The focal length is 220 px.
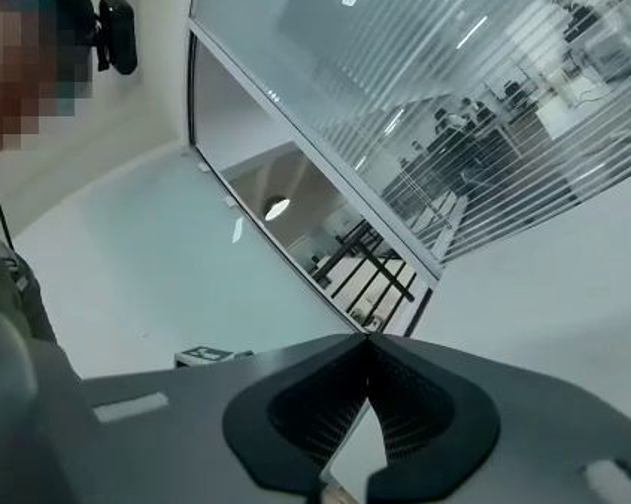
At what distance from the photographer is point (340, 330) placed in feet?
4.877

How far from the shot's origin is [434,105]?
396 mm

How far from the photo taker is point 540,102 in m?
0.229

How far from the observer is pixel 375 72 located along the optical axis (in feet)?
1.444

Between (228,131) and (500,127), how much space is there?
1.933m

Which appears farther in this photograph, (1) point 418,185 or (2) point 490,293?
(1) point 418,185

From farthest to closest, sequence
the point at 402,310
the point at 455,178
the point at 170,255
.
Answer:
1. the point at 402,310
2. the point at 170,255
3. the point at 455,178

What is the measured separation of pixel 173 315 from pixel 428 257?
1.343 m

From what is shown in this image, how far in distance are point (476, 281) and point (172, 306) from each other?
1456 mm

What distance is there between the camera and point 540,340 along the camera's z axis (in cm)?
21.0

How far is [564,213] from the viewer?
0.292 metres

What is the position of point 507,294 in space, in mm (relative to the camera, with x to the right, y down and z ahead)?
(355, 93, 327)

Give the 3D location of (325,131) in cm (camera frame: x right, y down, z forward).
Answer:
(2.1, -37.9, 66.0)

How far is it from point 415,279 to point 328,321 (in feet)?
4.268

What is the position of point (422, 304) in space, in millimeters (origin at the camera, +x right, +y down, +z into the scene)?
(1007, 535, 1989)

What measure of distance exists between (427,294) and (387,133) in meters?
1.925

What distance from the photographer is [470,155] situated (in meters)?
0.407

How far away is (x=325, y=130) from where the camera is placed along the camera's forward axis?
2.152ft

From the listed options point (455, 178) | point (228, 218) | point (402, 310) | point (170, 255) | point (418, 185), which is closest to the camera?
point (455, 178)

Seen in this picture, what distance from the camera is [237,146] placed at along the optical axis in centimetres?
187.6

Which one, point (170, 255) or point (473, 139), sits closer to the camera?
point (473, 139)

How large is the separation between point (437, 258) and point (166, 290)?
140.5cm

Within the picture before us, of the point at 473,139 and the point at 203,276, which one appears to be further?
the point at 203,276
